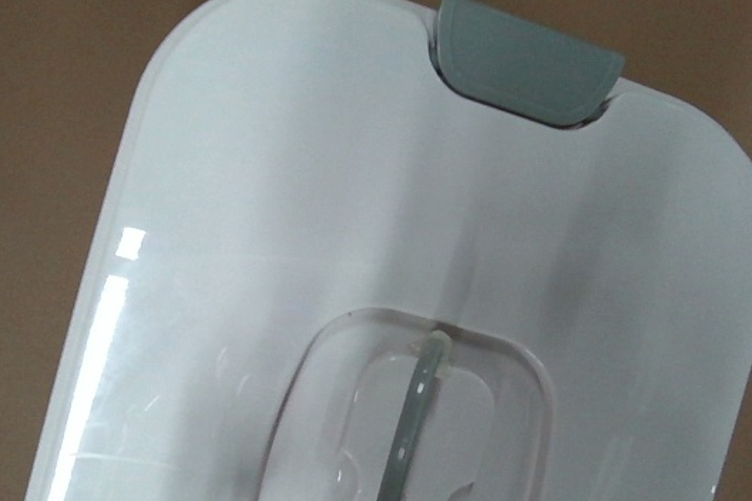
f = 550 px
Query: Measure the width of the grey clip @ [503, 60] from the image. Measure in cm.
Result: Around 3.0 centimeters.
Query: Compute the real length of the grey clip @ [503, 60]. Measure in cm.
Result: Around 6.2 centimeters.
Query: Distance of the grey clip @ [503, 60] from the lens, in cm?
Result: Around 18.6 centimeters.
